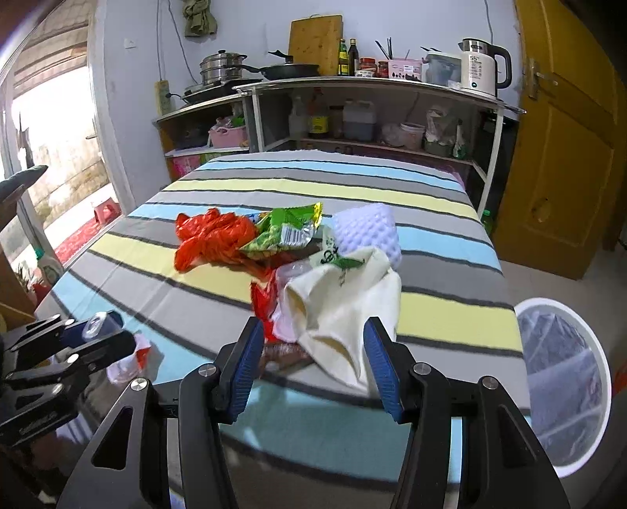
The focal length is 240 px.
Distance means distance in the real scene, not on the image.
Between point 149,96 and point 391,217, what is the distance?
1.510 m

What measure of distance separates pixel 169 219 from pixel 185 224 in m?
0.127

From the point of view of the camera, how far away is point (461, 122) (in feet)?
2.826

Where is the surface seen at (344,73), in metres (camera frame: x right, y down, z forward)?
(0.166, -0.977, 0.948)

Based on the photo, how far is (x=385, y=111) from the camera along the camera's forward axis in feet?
3.459

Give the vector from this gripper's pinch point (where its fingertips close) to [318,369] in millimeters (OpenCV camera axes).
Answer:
(3, 33, 18)

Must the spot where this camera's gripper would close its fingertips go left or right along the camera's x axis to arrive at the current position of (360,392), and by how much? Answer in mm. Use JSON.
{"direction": "right", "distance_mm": 29}

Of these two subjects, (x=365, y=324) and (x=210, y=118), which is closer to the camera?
(x=365, y=324)

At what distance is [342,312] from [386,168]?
1.204 feet

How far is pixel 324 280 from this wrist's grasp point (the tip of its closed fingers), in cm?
2.8

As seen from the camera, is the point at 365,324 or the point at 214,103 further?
the point at 214,103

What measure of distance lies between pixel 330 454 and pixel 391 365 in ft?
0.247

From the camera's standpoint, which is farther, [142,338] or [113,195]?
[113,195]

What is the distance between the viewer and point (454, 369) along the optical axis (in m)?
0.135

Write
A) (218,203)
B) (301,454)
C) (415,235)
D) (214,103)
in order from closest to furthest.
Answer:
(301,454)
(415,235)
(218,203)
(214,103)

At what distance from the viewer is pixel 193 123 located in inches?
44.56

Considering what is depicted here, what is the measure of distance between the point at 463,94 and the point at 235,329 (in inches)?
37.00

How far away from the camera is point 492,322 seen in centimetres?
15.8

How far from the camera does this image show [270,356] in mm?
139

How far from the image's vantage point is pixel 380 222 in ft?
0.607

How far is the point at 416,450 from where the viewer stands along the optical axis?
43mm

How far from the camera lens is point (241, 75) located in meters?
0.989

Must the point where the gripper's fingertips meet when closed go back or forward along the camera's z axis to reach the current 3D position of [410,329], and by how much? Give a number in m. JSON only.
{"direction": "forward", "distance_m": 0.036}

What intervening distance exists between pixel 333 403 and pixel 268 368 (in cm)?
4.9

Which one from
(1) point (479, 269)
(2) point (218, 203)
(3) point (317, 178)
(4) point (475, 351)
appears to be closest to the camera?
(4) point (475, 351)

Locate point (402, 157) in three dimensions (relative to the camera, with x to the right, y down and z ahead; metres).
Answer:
(0.448, -0.528, 1.057)

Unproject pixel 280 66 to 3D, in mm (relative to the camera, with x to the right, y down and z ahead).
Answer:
(-142, -893, 815)
